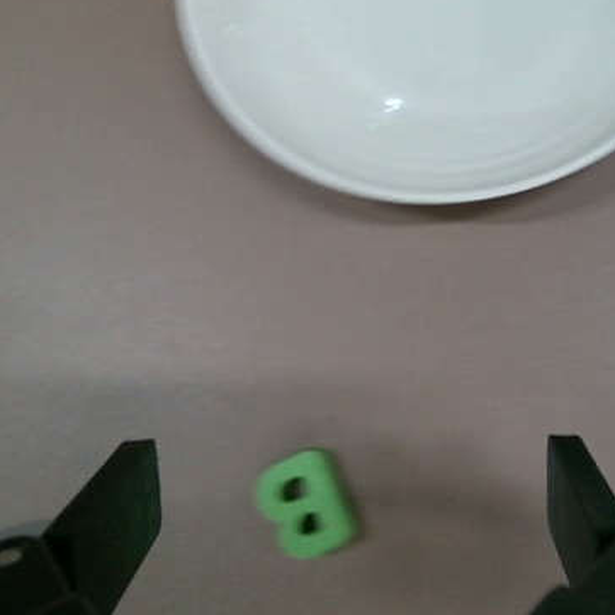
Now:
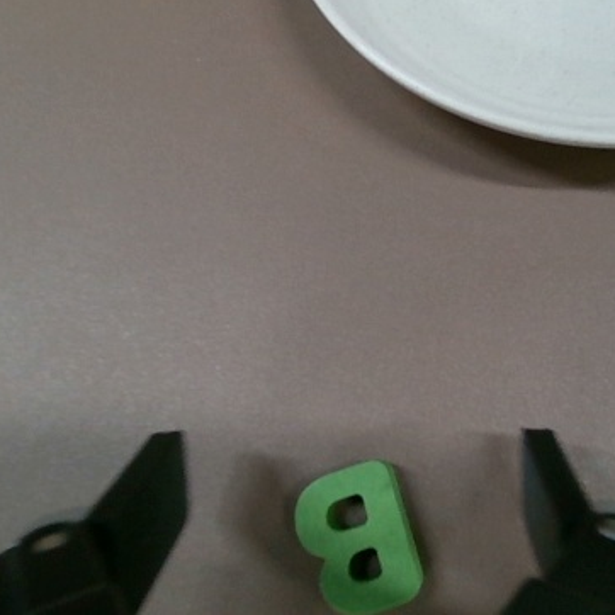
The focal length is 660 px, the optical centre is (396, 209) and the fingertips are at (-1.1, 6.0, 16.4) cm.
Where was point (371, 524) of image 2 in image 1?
[313, 495]
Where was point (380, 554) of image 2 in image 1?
[322, 516]
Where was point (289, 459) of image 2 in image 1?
[245, 453]
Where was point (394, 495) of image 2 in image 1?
[329, 473]
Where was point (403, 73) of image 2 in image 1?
[293, 161]
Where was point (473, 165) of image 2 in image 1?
[362, 212]
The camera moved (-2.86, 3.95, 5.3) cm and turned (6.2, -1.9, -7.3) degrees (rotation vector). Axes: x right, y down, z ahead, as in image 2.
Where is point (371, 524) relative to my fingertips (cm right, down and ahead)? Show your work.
Same point in image 1: (313, 495)
Lens distortion: small
Corrected for the turn = (313, 495) rotated by (-6.2, 1.9, 7.3) degrees = (289, 570)
Disparity in x = 289 - 371 = -82 px
Pixels from centre = 289 - 396 = -107 px
Depth = (focal length × move right - pixels from centre × move ahead) / disparity = (660 × (-2.86) - (-107) × 5.3) / (-82) = (-1887.6 - (-567.1)) / (-82) = -1320.5 / (-82) = 16.1 cm
Right of the camera = (x - centre x) × depth / focal length = (371 - 396) × 16.1 / 660 = -0.6 cm
Down from the camera = (y - centre y) × depth / focal length = (524 - 209) × 16.1 / 660 = 7.7 cm
From the fingertips = (right, down, depth) - fingertips = (-0.6, 7.7, 16.1) - (-1.1, 6.0, 16.4) = (0.5, 1.7, -0.3) cm
Between the fingers? maybe
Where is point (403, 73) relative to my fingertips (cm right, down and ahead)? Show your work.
Same point in image 1: (293, 161)
Lens distortion: small
Corrected for the turn = (293, 161) rotated by (-6.2, 1.9, 7.3) degrees = (318, 221)
Disparity in y = 221 - 73 = 148 px
Pixels from centre = 221 - 209 = 12 px
Depth = (focal length × move down - pixels from centre × move ahead) / disparity = (660 × 3.95 - 12 × 5.3) / 148 = (2607 - 63.6) / 148 = 2543.4 / 148 = 17.2 cm
Right of the camera = (x - centre x) × depth / focal length = (403 - 396) × 17.2 / 660 = 0.2 cm
Down from the camera = (y - centre y) × depth / focal length = (73 - 209) × 17.2 / 660 = -3.5 cm
From the fingertips = (right, down, depth) - fingertips = (0.2, -3.5, 17.2) - (-1.1, 6.0, 16.4) = (1.3, -9.5, 0.8) cm
Between the fingers? no
